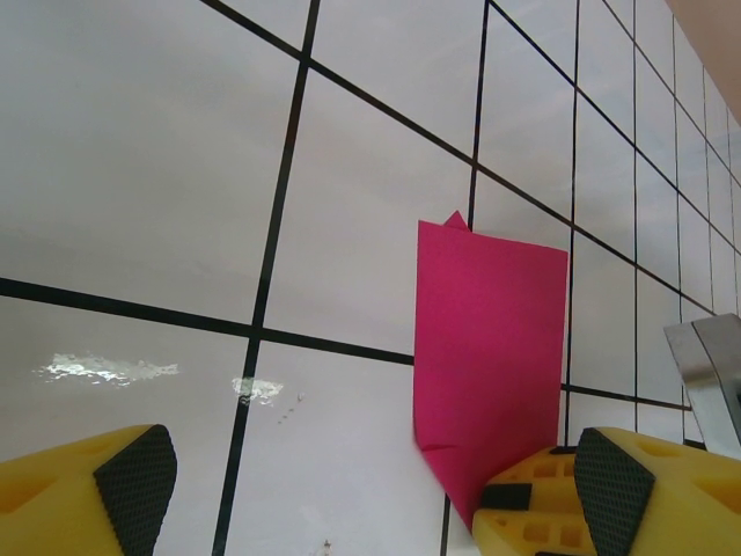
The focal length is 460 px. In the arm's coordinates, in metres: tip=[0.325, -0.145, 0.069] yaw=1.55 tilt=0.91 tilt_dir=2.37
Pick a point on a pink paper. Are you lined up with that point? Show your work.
Pink paper: pixel (490, 292)
Spot straight below the gripper: (242, 415)
Offset right in the image ~ 0.125 m
Offset up in the image ~ 0.048 m
Image right, in the arm's axes = (cos(yaw), sin(yaw)) = (cos(1.55), sin(1.55)) = (0.021, 1.000)
Image up, in the arm's axes = (-sin(yaw), cos(yaw)) = (-1.000, 0.021)
Move = offset right * image right + offset up * image up = 0.125 * (0.021, 1.000) + 0.048 * (-1.000, 0.021) = (-0.045, 0.126) m
Goal = tip + move = (0.325, -0.145) + (-0.045, 0.126) = (0.280, -0.019) m
Length of the move = sqrt((-0.045)**2 + 0.126**2) = 0.134 m
Lined up (within 0.02 m)? 0.134 >= 0.02, so no
